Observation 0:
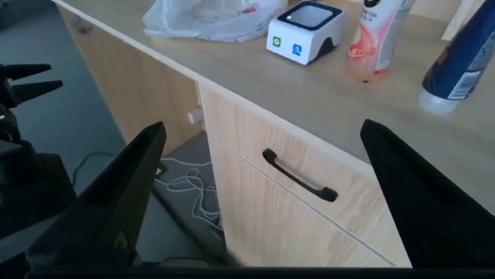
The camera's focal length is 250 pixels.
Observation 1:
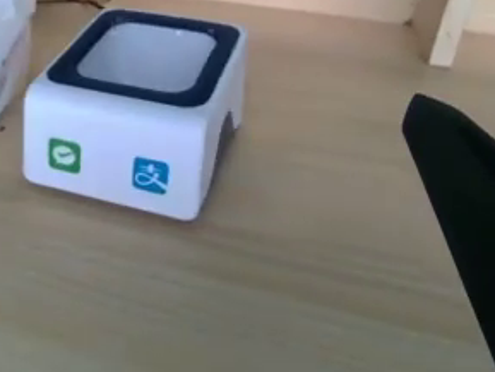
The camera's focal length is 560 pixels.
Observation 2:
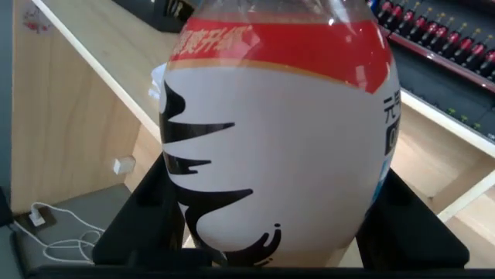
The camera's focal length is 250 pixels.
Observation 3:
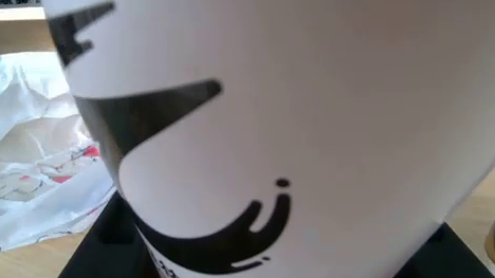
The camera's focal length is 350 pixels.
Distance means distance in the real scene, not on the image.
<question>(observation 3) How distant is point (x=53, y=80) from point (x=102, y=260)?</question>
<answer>500 mm</answer>
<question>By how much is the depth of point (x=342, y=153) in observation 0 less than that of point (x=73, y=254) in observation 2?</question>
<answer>713 mm</answer>
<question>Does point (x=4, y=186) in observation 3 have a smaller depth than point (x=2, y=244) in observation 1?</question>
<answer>Nope</answer>
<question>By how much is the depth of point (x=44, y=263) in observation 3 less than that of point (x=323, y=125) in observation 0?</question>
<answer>60 mm</answer>
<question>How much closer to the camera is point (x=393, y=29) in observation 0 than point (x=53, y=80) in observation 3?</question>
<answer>154 mm</answer>
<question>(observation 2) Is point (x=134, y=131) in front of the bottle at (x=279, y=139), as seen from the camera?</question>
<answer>Nope</answer>
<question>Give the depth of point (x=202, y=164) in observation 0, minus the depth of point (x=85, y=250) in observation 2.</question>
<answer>433 mm</answer>
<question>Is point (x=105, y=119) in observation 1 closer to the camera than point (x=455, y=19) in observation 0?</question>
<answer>Yep</answer>
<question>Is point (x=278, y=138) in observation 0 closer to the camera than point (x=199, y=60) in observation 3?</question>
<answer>Nope</answer>
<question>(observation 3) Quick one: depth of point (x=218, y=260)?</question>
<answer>64 mm</answer>
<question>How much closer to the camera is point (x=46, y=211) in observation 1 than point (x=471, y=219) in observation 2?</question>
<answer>264 mm</answer>
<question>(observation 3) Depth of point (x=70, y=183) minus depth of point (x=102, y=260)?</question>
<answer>265 mm</answer>
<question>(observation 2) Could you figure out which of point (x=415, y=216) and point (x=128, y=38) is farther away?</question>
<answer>Point (x=128, y=38)</answer>
